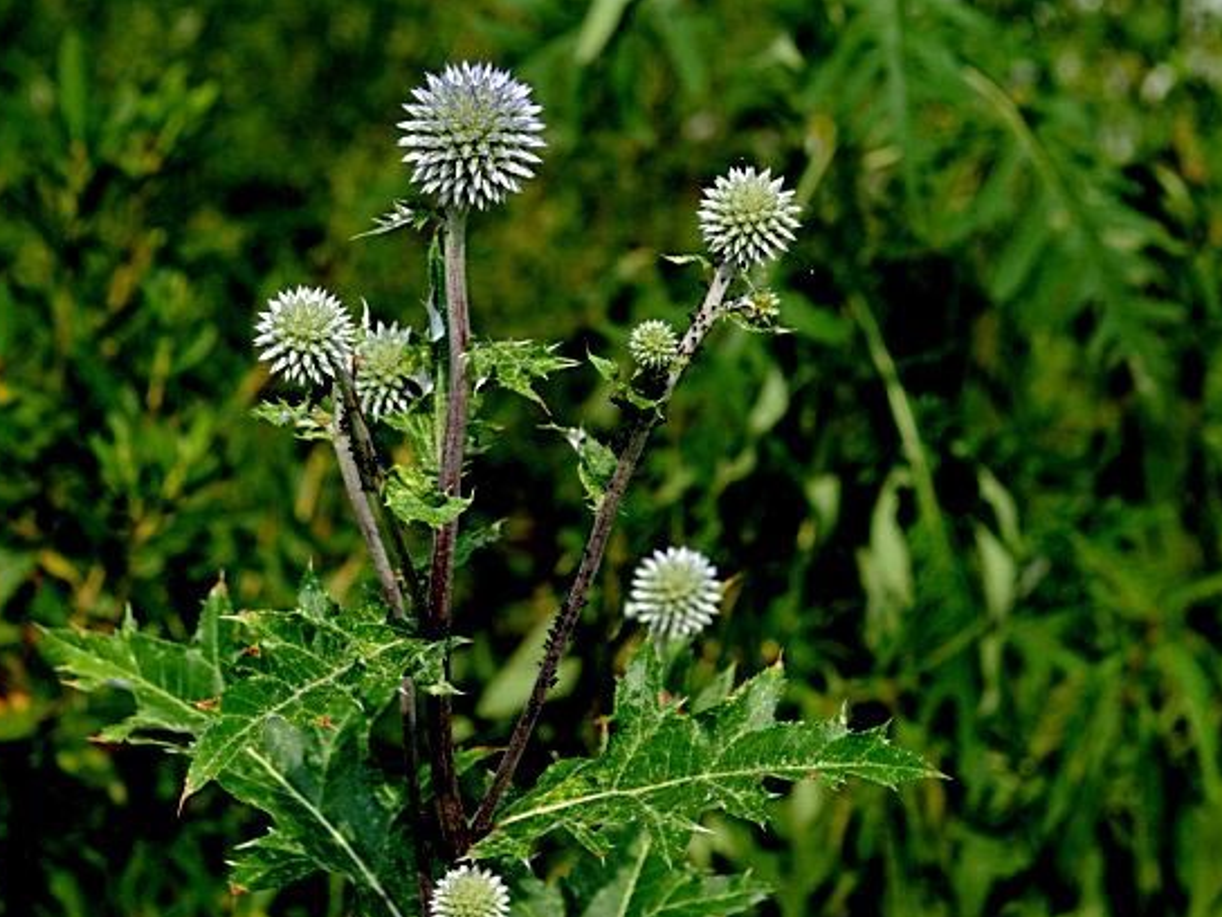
Would you mind estimating how wide the thistle stem at (450, 540) is in m?
Answer:
0.007 meters.
Do you know how wide the serrated green leaf at (686, 767) is?
[A] 0.034 meters [B] 0.118 meters [C] 0.063 meters
Answer:
C
What's the spiky flower ball at (472, 135)'s width?
[A] 0.069 meters [B] 0.017 meters [C] 0.043 meters [D] 0.027 meters
Answer:
C
